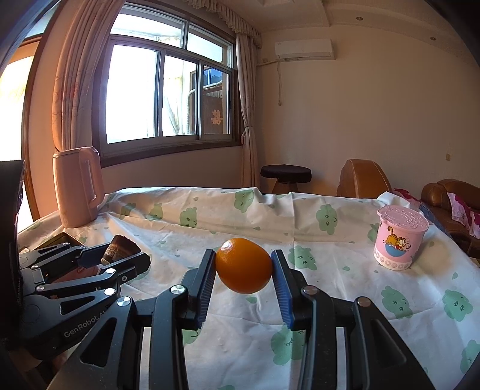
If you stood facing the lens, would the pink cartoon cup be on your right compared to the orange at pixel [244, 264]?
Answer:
no
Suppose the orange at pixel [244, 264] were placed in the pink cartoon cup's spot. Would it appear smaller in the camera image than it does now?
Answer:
yes
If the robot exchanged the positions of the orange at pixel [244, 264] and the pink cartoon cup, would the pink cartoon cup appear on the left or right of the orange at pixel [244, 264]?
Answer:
left
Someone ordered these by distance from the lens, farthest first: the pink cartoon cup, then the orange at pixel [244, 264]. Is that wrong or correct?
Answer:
correct
